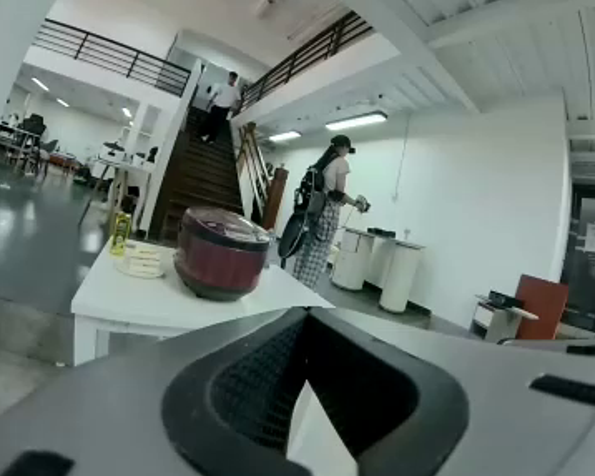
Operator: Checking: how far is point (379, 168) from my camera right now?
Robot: About 3.518 m
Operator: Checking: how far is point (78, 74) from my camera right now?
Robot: About 4.165 m
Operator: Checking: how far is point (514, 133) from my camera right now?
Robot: About 1.975 m
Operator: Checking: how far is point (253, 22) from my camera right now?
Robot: About 5.799 m
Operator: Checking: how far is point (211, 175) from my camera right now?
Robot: About 4.247 m
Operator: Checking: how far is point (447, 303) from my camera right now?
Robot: About 2.527 m
